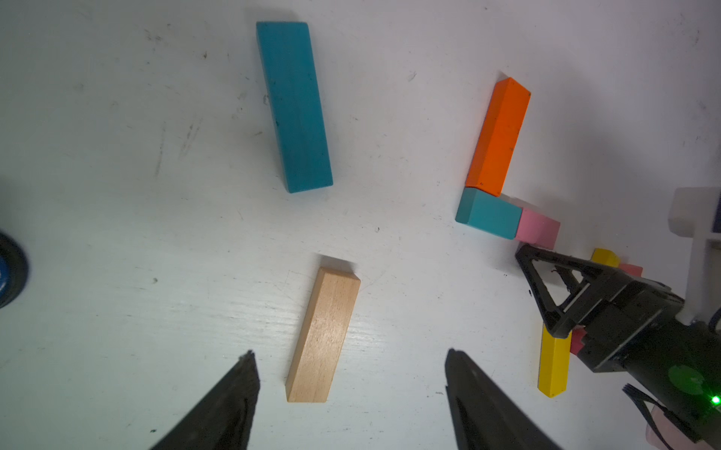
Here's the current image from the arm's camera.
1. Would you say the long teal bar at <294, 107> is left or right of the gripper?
For the long teal bar at <294, 107>, it's left.
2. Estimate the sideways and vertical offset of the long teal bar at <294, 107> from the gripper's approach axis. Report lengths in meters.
Move 0.037 meters left and 0.077 meters up.
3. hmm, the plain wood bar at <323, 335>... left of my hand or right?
The plain wood bar at <323, 335>? left.
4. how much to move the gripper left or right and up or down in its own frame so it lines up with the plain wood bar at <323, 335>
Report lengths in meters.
Move 0.023 meters left and 0.057 meters down.
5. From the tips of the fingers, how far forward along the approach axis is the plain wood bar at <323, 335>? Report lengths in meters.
Looks like 0.061 meters.
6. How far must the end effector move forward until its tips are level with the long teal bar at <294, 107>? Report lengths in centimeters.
Around 9.9 centimeters forward.
